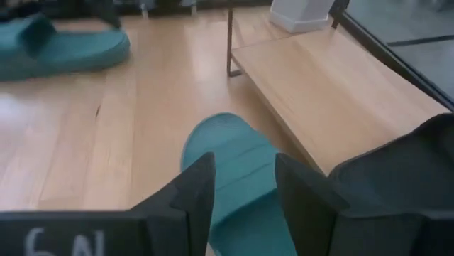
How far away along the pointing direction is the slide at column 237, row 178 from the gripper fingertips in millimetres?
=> 75
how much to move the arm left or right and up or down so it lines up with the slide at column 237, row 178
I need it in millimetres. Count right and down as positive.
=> (-1, +56)
